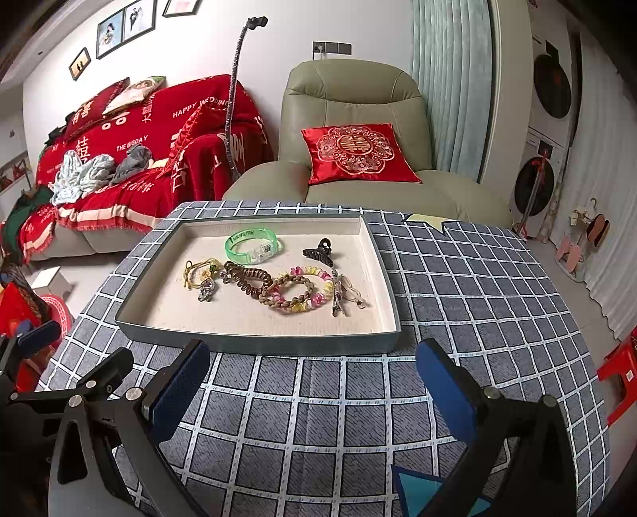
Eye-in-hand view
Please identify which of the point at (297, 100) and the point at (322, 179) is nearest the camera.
The point at (322, 179)
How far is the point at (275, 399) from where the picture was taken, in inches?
7.2in
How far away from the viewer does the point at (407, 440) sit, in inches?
5.9in
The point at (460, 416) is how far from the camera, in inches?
2.2in
